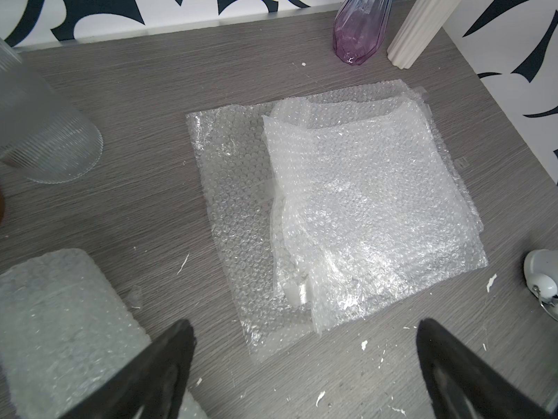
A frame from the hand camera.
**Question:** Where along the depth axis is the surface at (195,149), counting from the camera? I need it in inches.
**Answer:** Roughly 13.1 inches.

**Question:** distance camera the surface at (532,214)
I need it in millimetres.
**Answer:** Roughly 392 millimetres.

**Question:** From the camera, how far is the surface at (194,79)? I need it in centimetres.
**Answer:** Roughly 36.8 centimetres.

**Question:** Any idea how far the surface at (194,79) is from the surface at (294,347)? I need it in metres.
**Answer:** Roughly 0.379 metres.

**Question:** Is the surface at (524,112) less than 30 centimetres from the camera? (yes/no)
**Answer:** No.

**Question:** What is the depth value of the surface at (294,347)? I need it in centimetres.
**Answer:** Roughly 28.0 centimetres.

